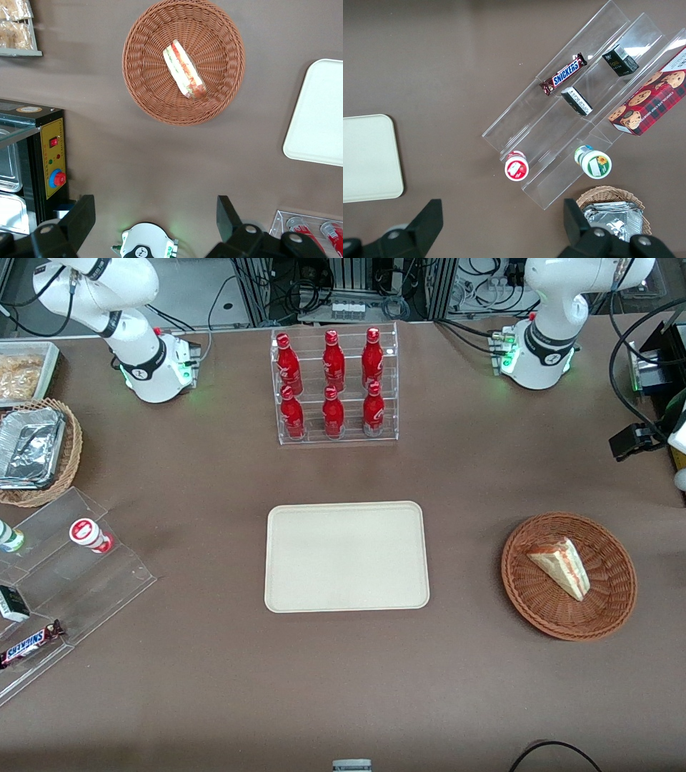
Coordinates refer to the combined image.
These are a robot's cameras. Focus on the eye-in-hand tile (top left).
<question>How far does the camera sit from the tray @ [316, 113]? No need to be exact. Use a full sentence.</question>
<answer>In this image, the depth of the tray @ [316, 113] is roughly 21 inches.</answer>
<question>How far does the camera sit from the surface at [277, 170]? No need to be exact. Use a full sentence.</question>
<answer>In this image, the depth of the surface at [277, 170] is roughly 24 inches.</answer>
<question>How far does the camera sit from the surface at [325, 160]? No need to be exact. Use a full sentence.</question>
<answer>In this image, the depth of the surface at [325, 160] is roughly 23 inches.</answer>
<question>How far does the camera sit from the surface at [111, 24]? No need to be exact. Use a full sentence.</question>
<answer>In this image, the depth of the surface at [111, 24] is roughly 21 inches.</answer>
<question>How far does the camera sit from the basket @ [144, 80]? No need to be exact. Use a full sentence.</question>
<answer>In this image, the depth of the basket @ [144, 80] is roughly 22 inches.</answer>
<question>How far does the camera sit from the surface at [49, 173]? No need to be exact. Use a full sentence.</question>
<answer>In this image, the depth of the surface at [49, 173] is roughly 23 inches.</answer>
